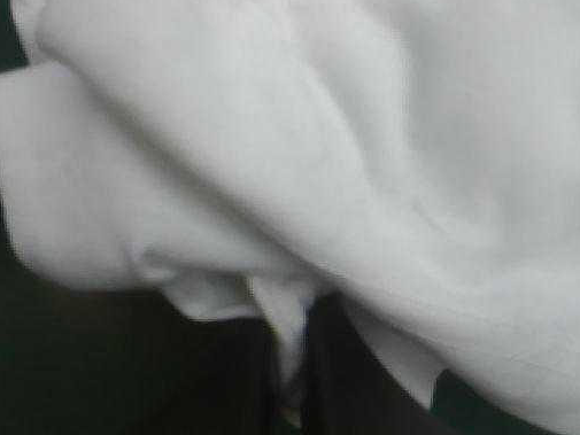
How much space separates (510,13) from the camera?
11.1cm

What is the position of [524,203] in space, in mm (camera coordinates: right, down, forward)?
(49, -3, 121)

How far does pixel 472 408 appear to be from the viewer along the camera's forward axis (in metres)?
0.148

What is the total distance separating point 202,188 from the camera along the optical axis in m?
0.102

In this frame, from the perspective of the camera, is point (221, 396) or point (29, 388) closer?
point (221, 396)

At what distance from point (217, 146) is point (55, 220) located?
0.031 meters

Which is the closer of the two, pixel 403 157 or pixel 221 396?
pixel 221 396

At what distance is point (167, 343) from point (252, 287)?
0.036 metres

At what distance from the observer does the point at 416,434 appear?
0.228 ft

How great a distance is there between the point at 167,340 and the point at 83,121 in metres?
0.056

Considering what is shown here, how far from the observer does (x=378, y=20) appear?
107 millimetres

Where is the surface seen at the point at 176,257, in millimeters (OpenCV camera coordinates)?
(-20, 7, 103)

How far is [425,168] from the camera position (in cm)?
11.5

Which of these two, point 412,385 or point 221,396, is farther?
point 412,385

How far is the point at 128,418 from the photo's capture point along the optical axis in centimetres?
13.9

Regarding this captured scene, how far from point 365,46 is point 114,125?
4.9cm

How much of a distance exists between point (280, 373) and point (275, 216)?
0.095 ft

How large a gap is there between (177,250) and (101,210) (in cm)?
1.5

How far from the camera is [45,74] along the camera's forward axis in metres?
0.100

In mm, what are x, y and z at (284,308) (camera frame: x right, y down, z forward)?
(-1, 17, 108)

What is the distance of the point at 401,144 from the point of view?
11.2 cm
